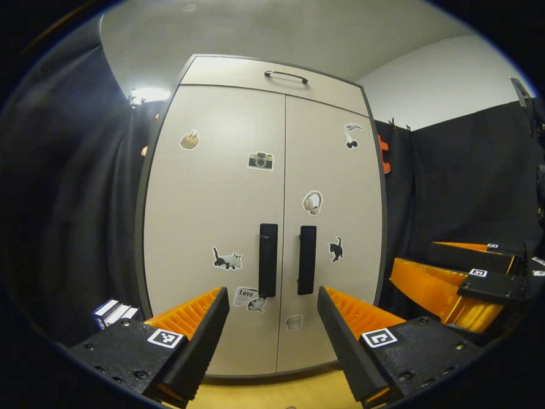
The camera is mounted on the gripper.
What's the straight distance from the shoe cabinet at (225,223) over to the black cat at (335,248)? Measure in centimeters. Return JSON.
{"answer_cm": 22.0}
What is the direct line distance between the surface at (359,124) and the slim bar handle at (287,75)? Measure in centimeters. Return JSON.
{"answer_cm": 23.7}
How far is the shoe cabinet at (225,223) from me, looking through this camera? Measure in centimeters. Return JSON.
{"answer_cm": 33.0}
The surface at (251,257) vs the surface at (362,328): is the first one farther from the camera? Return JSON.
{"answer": true}
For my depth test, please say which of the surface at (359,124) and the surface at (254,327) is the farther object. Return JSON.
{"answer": "surface at (359,124)"}
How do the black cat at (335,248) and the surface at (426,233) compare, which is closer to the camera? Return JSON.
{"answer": "black cat at (335,248)"}
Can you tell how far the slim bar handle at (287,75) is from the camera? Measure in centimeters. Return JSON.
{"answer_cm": 39.8}
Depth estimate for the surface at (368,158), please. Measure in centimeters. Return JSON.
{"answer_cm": 42.5}
